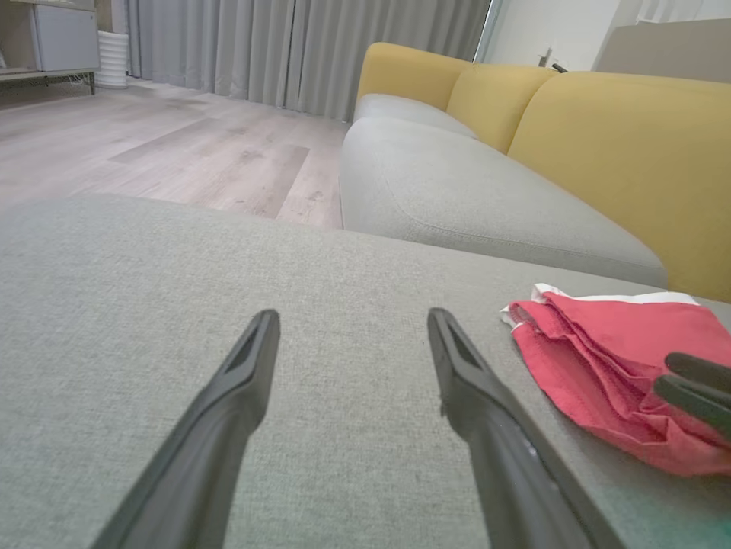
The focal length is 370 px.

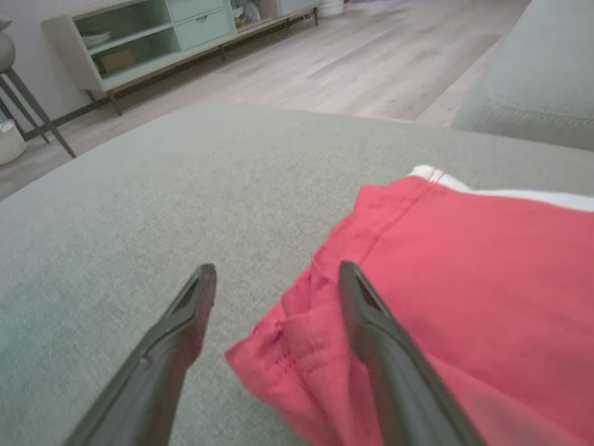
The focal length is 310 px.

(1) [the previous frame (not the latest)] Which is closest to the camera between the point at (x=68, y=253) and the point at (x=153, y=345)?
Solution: The nearer one is the point at (x=153, y=345).
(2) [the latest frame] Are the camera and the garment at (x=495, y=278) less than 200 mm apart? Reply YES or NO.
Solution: YES
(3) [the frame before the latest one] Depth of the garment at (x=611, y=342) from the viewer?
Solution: Somewhere near 224 mm.
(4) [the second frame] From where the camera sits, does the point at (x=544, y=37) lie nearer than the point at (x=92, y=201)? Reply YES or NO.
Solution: NO
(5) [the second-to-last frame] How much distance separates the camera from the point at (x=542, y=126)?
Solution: The camera is 1377 mm from the point at (x=542, y=126).
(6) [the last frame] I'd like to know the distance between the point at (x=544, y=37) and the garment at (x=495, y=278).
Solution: 650 mm
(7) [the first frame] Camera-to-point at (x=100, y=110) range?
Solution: Depth: 2074 mm.
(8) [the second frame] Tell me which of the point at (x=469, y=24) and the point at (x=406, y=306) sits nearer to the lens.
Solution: The point at (x=406, y=306) is nearer.
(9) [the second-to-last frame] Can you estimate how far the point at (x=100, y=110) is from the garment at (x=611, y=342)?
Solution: It's about 2686 mm.
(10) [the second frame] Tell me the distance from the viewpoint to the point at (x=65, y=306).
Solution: Roughly 183 mm from the viewpoint.
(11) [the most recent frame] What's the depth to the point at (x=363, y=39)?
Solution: Estimated at 2151 mm.
